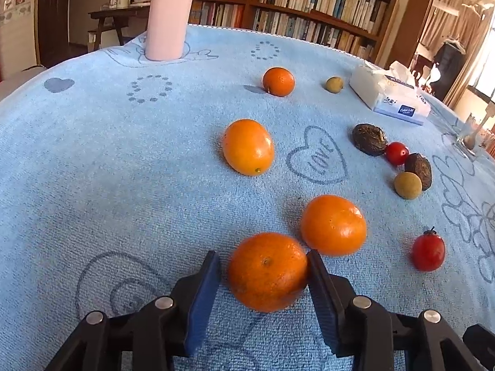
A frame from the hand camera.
Looking at the smoother orange seen at (x=246, y=143), how wide is it? I need it in inches. Number only.
Answer:
1.4
How much is the distance from the smoother orange seen at (x=246, y=143) to the blue cloth seen at (x=92, y=189)? I need it in inches. Number only.
Answer:
4.2
Estimate the distance between the camera and the blue cloth seen at (x=92, y=189). I need it in inches. Number only.
Answer:
5.0
